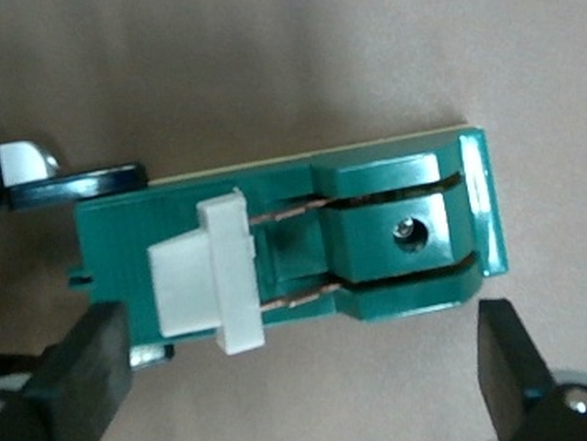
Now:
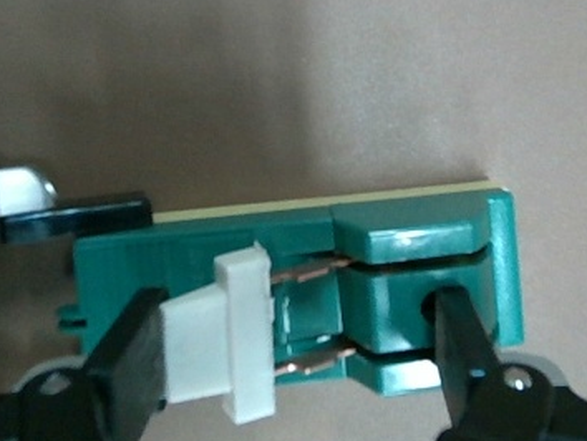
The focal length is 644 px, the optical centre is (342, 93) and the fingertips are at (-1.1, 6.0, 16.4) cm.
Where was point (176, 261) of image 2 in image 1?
[168, 213]
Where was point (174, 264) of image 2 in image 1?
[166, 217]
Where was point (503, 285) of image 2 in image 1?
[480, 216]
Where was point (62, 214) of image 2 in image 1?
[62, 182]
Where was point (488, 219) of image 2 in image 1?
[458, 151]
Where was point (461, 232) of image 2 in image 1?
[427, 161]
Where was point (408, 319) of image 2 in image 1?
[383, 248]
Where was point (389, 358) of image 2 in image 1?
[367, 286]
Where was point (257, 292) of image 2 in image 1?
[236, 231]
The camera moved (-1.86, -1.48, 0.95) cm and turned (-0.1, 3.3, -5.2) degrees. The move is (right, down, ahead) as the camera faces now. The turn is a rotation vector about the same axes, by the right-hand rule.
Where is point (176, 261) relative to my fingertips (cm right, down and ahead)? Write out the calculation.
Match in image 1: (168, 213)
Lens distortion: small
Corrected for the turn = (168, 213) rotated by (0.1, -3.3, 5.2) degrees = (117, 196)
Shift in y = 196 - 261 = -65 px
Pixels from centre = 196 - 93 = 103 px
Depth = (focal length * move down - pixels from centre * move ahead) / shift = (644 * (-1.48) - 103 * 0.95) / (-65) = (-953.12 - 97.85) / (-65) = -1050.97 / (-65) = 16.2 cm
Right of the camera = (x - centre x) * depth / focal length = (176 - 342) * 16.2 / 644 = -4.2 cm
Down from the camera = (y - centre y) * depth / focal length = (261 - 93) * 16.2 / 644 = 4.2 cm
Offset = (right, down, depth) - fingertips = (-4.2, 4.2, 16.2) - (-1.1, 6.0, 16.4) = (-3.1, -1.8, -0.2) cm
Would the fingertips close on that exact spot? maybe
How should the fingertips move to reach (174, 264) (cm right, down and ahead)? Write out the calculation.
Match in image 1: (166, 217)
Lens distortion: small
Corrected for the turn = (166, 217) rotated by (0.1, -3.3, 5.2) degrees = (115, 200)
Shift in y = 200 - 264 = -64 px
Pixels from centre = 200 - 93 = 107 px
Depth = (focal length * move down - pixels from centre * move ahead) / shift = (644 * (-1.48) - 107 * 0.95) / (-64) = (-953.12 - 101.65) / (-64) = -1054.77 / (-64) = 16.5 cm
Right of the camera = (x - centre x) * depth / focal length = (174 - 342) * 16.5 / 644 = -4.3 cm
Down from the camera = (y - centre y) * depth / focal length = (264 - 93) * 16.5 / 644 = 4.4 cm
Offset = (right, down, depth) - fingertips = (-4.3, 4.4, 16.5) - (-1.1, 6.0, 16.4) = (-3.2, -1.6, 0.1) cm
Would the fingertips close on that exact spot? maybe
